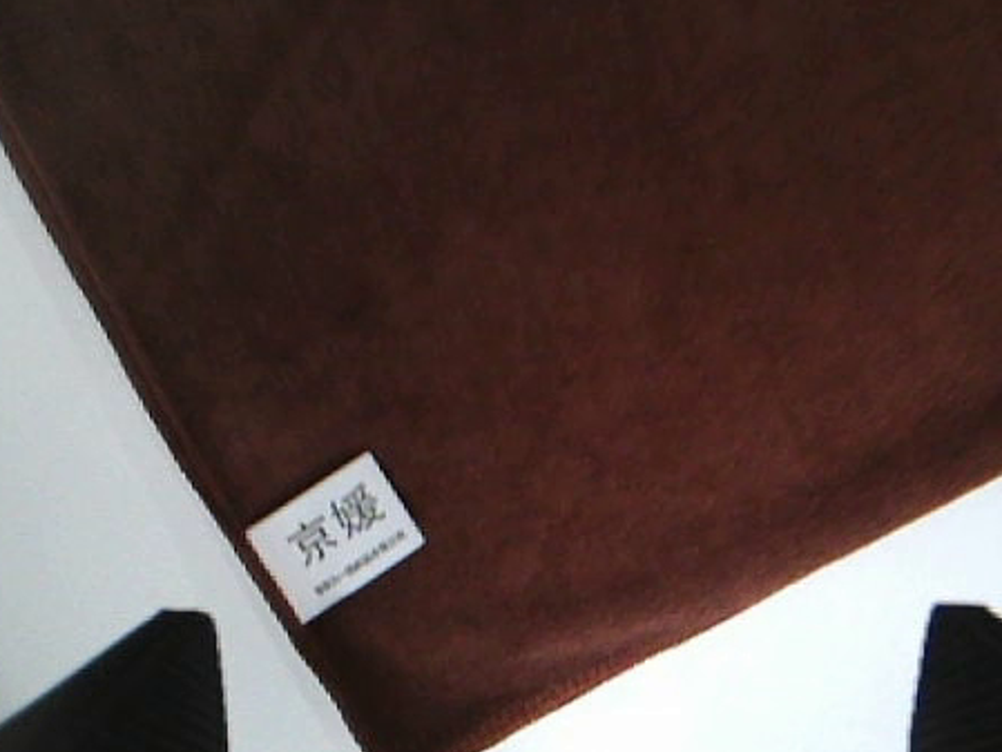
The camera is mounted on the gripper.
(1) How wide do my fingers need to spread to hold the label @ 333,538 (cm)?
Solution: approx. 3.6 cm
